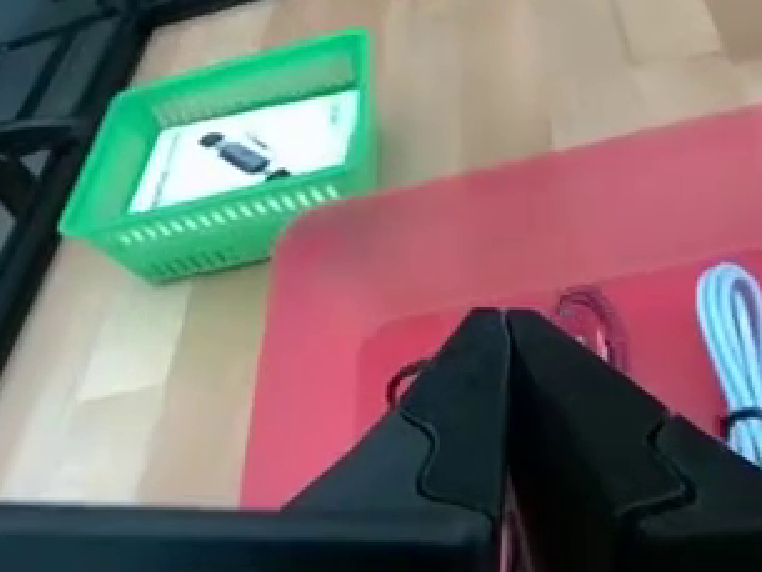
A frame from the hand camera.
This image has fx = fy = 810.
Prompt: Determine the physical width of the green tray @ (208, 233).
[A] 15.3 centimeters [B] 1.5 centimeters [C] 3.2 centimeters [D] 7.0 centimeters
Response: [A] 15.3 centimeters

Prompt: Estimate the camera's range to the green tray @ (208, 233).
[A] 38.1 centimeters [B] 23.8 centimeters
Response: [A] 38.1 centimeters

